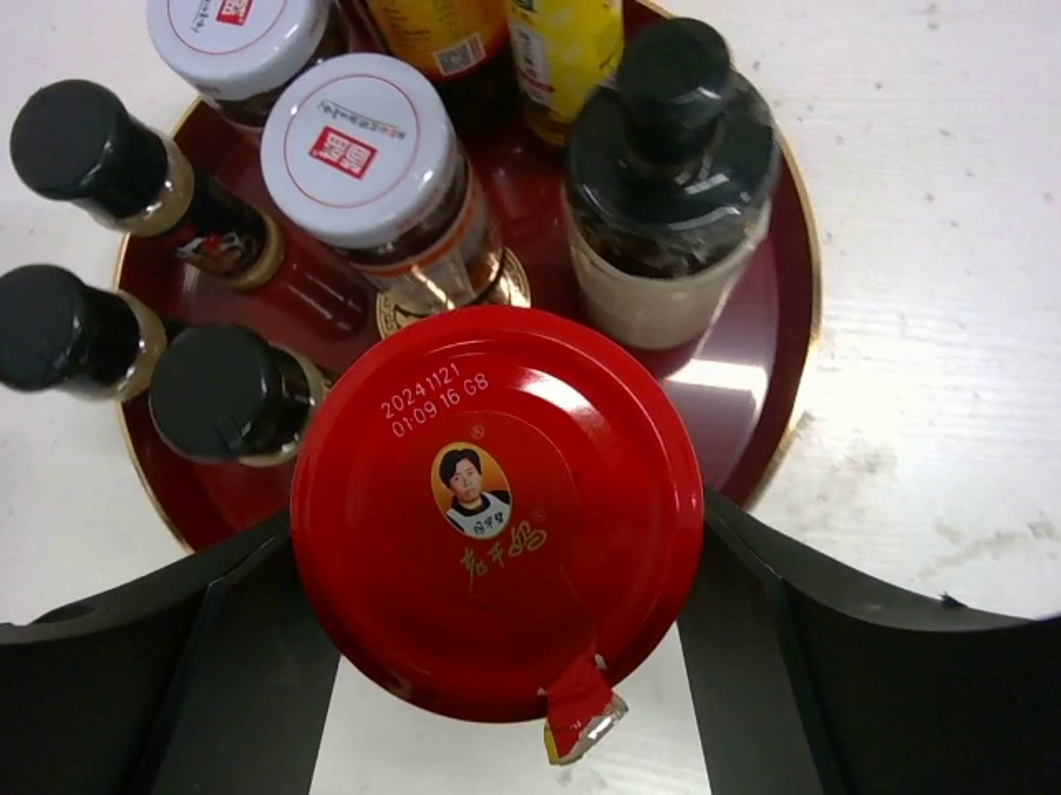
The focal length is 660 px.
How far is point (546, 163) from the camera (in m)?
0.294
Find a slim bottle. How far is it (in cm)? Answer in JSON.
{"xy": [83, 153], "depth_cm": 20.4}
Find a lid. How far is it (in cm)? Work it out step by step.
Position in the image: (358, 141)
Edge pixels: (283, 212), (431, 87)
Size in the image = sqrt((431 - 283)^2 + (212 - 87)^2) = 194 px
Physical size ≈ 6.0 cm
Depth = focal length * physical size / size in the image = 660 * 6.0 / 194 = 20.4 cm
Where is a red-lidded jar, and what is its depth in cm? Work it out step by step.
Position in the image: (499, 492)
Edge pixels: (405, 698), (589, 329)
Size in the image = sqrt((589 - 405)^2 + (698 - 329)^2) = 412 px
Physical size ≈ 6.3 cm
Depth = focal length * physical size / size in the image = 660 * 6.3 / 412 = 10.1 cm
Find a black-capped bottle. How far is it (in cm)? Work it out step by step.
Position in the image: (234, 396)
Edge pixels: (202, 461), (261, 338)
Size in the image = sqrt((261 - 202)^2 + (461 - 338)^2) = 136 px
Physical size ≈ 3.7 cm
Depth = focal length * physical size / size in the image = 660 * 3.7 / 136 = 18.0 cm
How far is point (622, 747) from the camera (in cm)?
25.7
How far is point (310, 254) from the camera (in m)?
0.305
